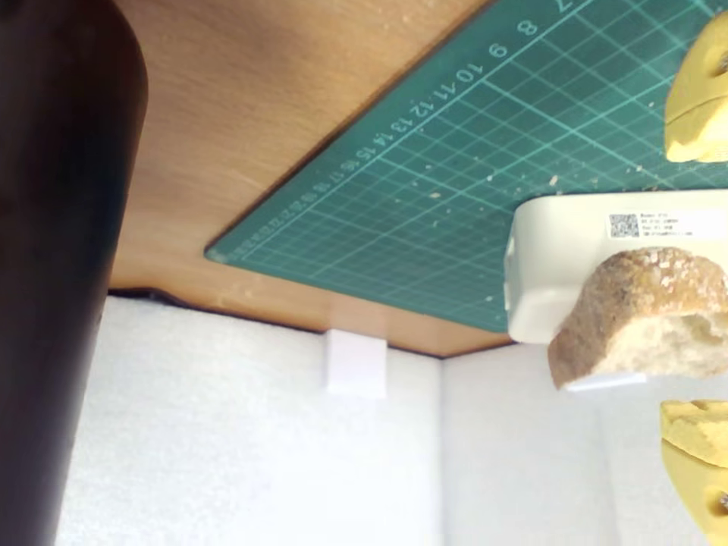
From where the camera stands, is the surface at (x=14, y=98) or the surface at (x=521, y=495) closer?

The surface at (x=14, y=98)

Please verify whether the lens is less than 20 cm from the surface at (x=48, y=506). Write 1 for yes and 0 for no.

1

What distance is the surface at (x=453, y=409) from the camera at in cm? A rough figure will do.

66 cm

Distance from camera: which is greater, the surface at (x=456, y=180) or the surface at (x=269, y=332)?

The surface at (x=269, y=332)

What is the distance between the camera and the surface at (x=209, y=522) in cm? A rough figure will do.

50 cm

Compute the norm of the vector from the surface at (x=209, y=522) to the surface at (x=48, y=506). In cm, please. A rough figure will do.

40 cm

What's the straight distance from the surface at (x=269, y=332) over to the surface at (x=456, y=180) in cm? A rough figure will do.

33 cm

